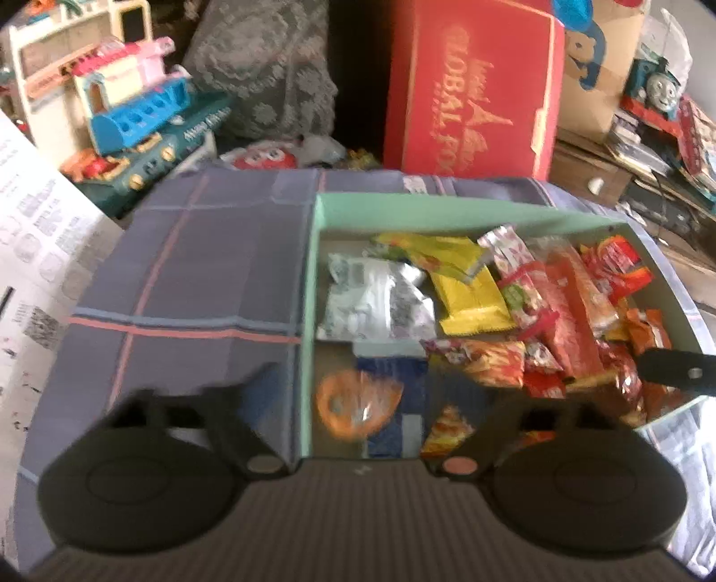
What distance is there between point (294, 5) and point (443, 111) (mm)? Looks like 605 millimetres.
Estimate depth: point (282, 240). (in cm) I'd estimate 32.1 centimetres.
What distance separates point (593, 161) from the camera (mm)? That's 607 millimetres.
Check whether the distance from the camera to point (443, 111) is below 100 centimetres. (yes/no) yes
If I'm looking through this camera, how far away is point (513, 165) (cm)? Approximately 57.2 centimetres.
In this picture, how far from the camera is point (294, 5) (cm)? 67.7 centimetres, roughly.
